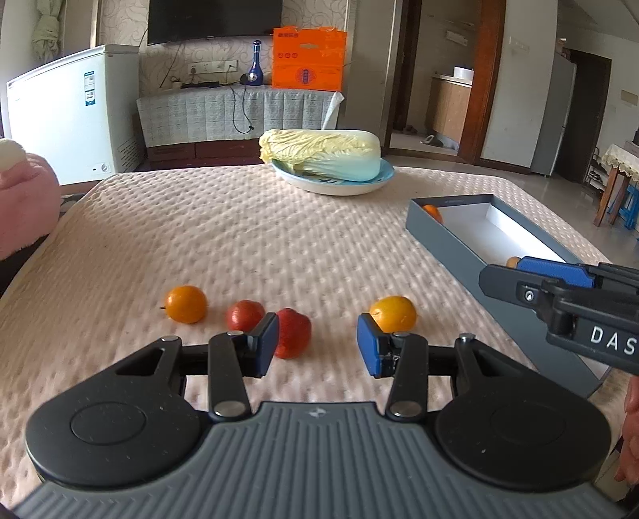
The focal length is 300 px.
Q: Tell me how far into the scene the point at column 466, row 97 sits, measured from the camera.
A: 247.8 cm or so.
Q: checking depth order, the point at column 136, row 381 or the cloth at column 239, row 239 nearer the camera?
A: Pretty sure it's the point at column 136, row 381.
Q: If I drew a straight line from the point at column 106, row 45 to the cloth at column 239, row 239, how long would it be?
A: Straight line: 156.8 cm.
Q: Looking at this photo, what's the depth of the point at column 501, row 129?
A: About 225.1 cm.
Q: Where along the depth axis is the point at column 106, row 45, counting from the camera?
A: The point at column 106, row 45 sits about 95.1 cm away.
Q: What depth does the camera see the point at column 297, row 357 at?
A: Depth: 20.6 cm.
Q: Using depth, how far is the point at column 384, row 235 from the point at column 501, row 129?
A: They're about 273.7 cm apart.
